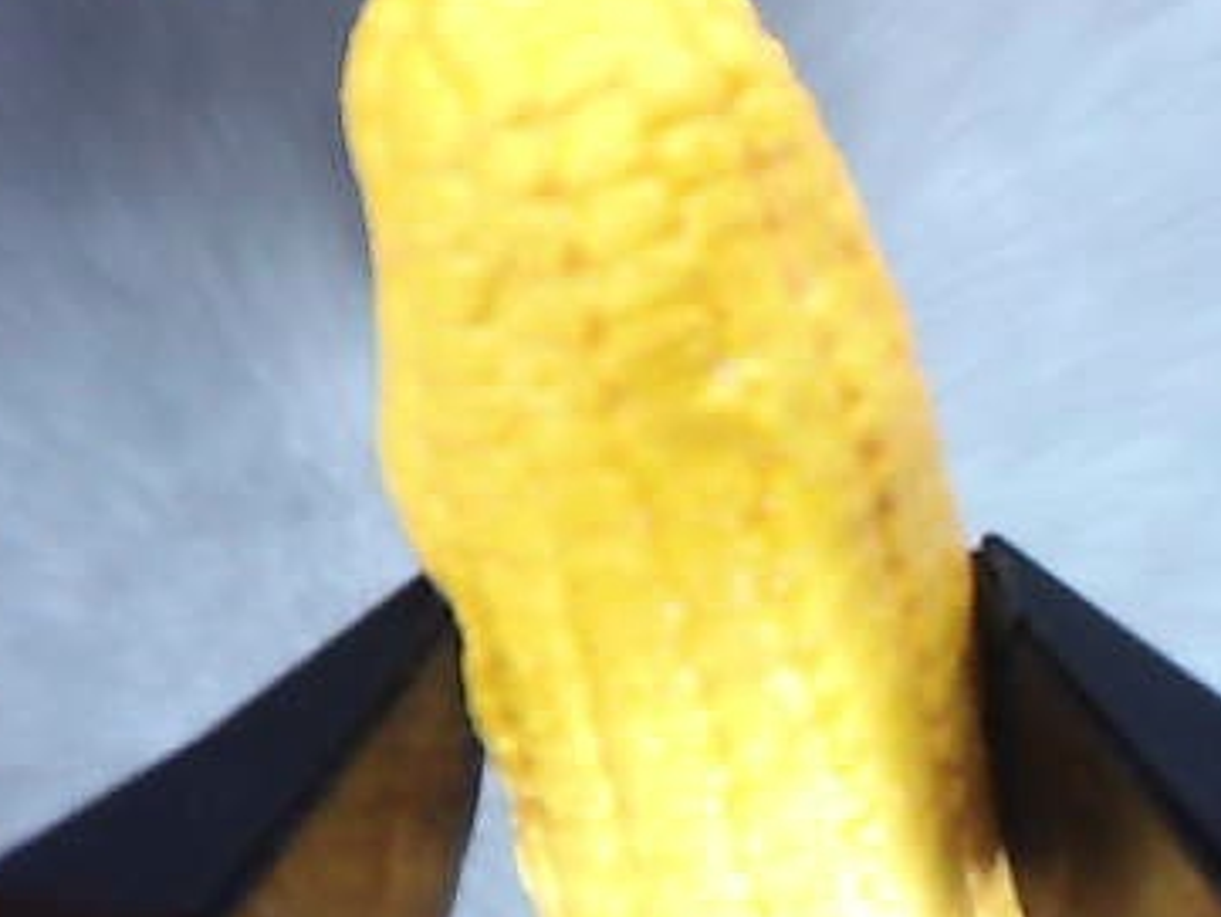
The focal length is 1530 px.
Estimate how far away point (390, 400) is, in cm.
11.3
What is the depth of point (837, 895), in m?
0.11
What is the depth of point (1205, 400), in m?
0.21
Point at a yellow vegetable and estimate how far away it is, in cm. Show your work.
Position in the image: (664, 472)
Edges: (432, 569), (936, 438)
Size in the image = √((936 − 432)² + (569 − 438)²) = 521 px
True size ≈ 3.9 cm
Distance from the camera = focal length × true size ÷ size in the image = 1530 × 3.9 ÷ 521 = 11.5 cm
